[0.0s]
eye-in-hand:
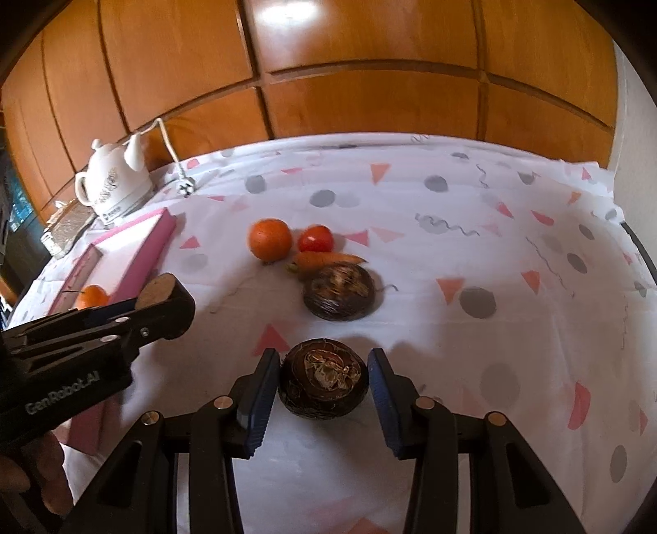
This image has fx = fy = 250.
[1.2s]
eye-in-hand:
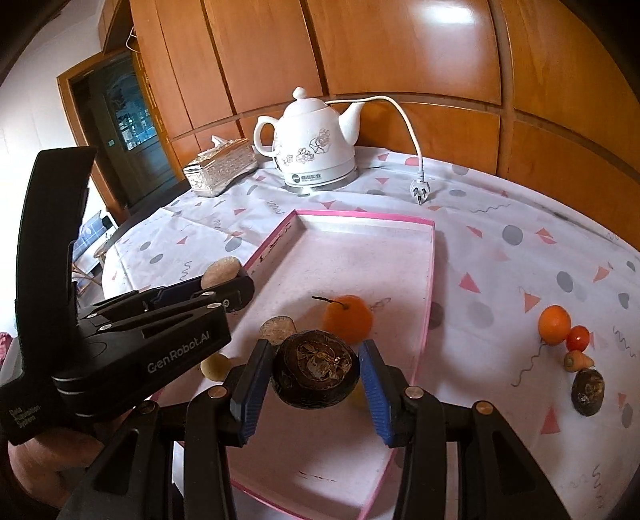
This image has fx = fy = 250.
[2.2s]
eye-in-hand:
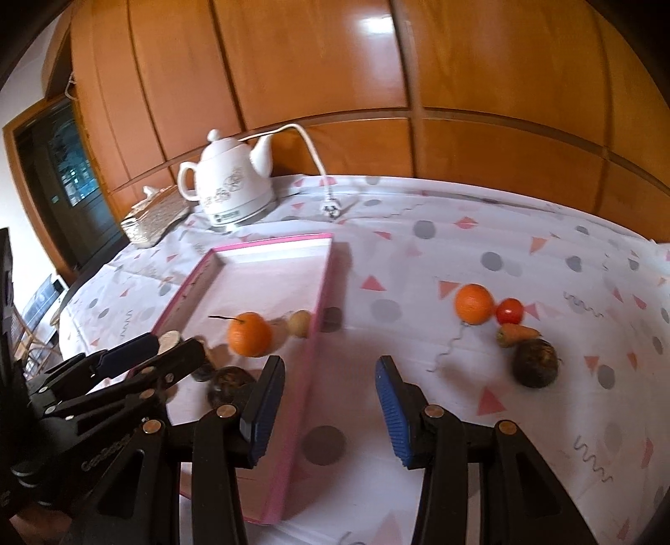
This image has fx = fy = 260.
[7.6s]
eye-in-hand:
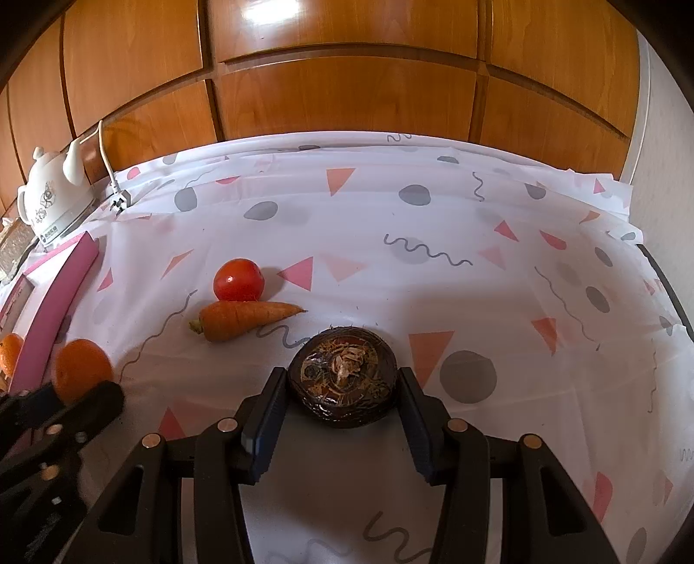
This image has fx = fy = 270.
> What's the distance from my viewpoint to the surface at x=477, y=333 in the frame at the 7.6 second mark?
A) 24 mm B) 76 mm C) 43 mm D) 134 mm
D) 134 mm
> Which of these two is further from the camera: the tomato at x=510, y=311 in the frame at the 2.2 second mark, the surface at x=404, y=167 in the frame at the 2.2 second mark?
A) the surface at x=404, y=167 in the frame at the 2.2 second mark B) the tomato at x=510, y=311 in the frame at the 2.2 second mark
A) the surface at x=404, y=167 in the frame at the 2.2 second mark
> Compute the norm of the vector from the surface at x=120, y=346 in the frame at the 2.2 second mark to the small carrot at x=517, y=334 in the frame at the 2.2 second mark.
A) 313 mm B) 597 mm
A) 313 mm
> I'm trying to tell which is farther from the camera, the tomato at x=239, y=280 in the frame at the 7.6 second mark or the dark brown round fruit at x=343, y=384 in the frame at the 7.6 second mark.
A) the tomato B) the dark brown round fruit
A) the tomato
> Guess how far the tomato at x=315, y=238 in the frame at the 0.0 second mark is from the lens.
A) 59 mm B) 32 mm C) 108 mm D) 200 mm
D) 200 mm
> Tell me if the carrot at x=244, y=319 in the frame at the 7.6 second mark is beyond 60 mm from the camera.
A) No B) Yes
B) Yes
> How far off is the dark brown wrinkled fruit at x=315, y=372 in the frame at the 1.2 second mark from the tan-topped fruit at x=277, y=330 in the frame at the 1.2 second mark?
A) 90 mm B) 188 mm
A) 90 mm
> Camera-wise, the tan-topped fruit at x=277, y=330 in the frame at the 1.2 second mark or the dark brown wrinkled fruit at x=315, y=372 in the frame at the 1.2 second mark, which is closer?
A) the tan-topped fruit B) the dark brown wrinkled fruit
B) the dark brown wrinkled fruit
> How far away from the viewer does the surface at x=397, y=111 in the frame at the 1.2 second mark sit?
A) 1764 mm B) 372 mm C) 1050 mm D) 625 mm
B) 372 mm
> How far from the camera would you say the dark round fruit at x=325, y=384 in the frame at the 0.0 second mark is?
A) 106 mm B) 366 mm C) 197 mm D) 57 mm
A) 106 mm
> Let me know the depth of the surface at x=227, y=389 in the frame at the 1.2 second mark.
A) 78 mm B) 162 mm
A) 78 mm
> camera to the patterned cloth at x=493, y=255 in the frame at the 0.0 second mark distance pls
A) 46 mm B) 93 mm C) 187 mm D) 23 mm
C) 187 mm
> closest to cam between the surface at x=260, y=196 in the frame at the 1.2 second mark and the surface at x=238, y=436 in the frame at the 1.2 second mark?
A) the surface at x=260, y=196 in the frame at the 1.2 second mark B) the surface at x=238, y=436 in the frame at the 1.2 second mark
B) the surface at x=238, y=436 in the frame at the 1.2 second mark
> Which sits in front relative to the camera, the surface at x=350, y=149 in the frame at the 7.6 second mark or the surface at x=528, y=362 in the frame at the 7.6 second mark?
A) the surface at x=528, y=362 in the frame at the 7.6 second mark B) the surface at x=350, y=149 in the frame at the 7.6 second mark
A) the surface at x=528, y=362 in the frame at the 7.6 second mark
